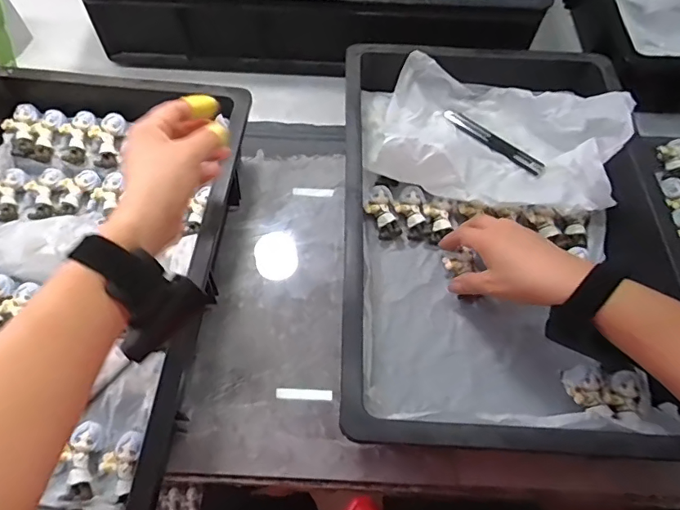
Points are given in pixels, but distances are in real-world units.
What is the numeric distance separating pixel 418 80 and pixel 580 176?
0.21 m

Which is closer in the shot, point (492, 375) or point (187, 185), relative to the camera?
point (187, 185)

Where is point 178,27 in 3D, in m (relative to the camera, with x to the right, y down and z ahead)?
(-0.211, -0.297, 0.605)

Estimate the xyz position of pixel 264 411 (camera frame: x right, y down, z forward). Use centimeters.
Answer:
(-7.2, 14.8, 44.4)

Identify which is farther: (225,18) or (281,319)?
(225,18)

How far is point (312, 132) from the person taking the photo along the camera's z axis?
630 mm

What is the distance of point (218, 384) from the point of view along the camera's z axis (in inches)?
17.98

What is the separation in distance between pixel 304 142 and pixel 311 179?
7.7 cm

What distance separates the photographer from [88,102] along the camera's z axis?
542 millimetres

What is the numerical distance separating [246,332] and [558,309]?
0.954ft

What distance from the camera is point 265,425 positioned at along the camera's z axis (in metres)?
0.44

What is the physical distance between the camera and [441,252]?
51.7 centimetres

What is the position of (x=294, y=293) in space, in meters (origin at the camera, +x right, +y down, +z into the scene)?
(-0.049, 0.041, 0.506)

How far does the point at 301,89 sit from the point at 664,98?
48.6cm

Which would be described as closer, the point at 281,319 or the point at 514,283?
the point at 514,283

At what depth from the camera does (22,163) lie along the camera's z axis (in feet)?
1.76

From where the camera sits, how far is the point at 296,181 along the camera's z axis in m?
0.58

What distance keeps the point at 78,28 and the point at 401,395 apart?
0.70 m

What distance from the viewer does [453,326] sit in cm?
47.9

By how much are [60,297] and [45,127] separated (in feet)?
1.20

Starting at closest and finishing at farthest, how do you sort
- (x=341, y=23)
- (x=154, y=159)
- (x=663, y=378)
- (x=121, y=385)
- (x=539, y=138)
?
1. (x=154, y=159)
2. (x=663, y=378)
3. (x=121, y=385)
4. (x=539, y=138)
5. (x=341, y=23)

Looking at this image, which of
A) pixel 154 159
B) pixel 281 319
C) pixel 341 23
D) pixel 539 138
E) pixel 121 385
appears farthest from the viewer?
pixel 341 23

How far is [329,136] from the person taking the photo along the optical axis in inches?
24.62
